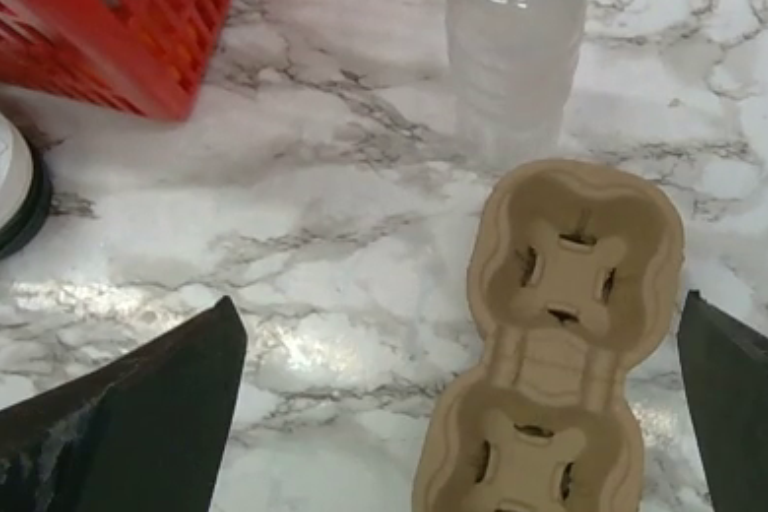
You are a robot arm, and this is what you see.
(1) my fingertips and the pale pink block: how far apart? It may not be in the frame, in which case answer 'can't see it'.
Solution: can't see it
